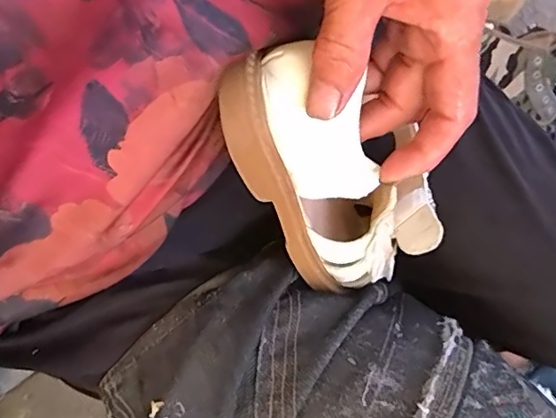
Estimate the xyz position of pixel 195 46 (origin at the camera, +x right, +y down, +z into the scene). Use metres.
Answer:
(-0.033, -0.064, 0.201)

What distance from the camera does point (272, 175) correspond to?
0.791 ft

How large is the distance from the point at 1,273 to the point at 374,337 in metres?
0.187

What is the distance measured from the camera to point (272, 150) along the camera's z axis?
230 mm

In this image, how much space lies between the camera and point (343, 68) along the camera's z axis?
7.89 inches

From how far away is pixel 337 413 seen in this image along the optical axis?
26.0 cm

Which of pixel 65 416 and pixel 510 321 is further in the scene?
pixel 65 416

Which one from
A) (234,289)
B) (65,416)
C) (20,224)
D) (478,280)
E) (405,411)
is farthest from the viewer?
(65,416)

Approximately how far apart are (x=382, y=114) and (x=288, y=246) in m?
0.090

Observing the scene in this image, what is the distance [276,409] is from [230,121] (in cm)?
15.0

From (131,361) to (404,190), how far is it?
18.2 cm

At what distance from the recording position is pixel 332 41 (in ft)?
0.637

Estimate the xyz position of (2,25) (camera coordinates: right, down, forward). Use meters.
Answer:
(-0.076, -0.051, 0.141)

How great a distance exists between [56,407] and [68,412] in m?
0.019

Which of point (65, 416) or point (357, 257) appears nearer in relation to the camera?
point (357, 257)

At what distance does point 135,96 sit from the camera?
200 millimetres

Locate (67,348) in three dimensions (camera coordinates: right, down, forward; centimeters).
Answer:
(-13.0, 8.6, 31.5)

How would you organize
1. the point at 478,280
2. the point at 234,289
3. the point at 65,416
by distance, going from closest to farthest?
the point at 234,289
the point at 478,280
the point at 65,416

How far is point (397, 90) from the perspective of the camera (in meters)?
0.229

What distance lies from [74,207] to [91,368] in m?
0.142

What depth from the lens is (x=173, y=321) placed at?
289mm

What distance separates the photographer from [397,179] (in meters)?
0.235

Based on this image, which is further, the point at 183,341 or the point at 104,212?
the point at 183,341
